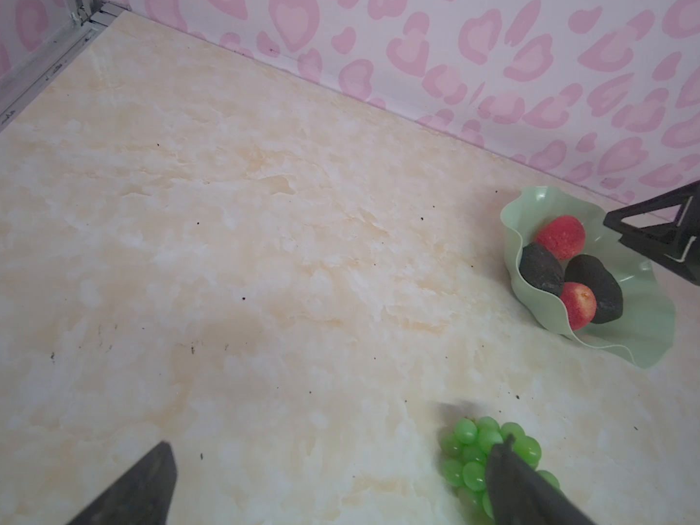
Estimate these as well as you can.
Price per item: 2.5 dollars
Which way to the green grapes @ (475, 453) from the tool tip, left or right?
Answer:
Right, that's it.
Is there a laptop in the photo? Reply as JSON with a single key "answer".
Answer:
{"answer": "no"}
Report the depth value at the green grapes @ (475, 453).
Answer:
Estimated at 10.4 inches.
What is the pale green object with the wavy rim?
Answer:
A bowl
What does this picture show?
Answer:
A robot's gripper is over a pale marbled surface with a bunch of green grapes and a wavy-edged green bowl holding red and dark fruit-like items, in front of a pink patterned wall.
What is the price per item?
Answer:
The price per item is 2.5 dollars.
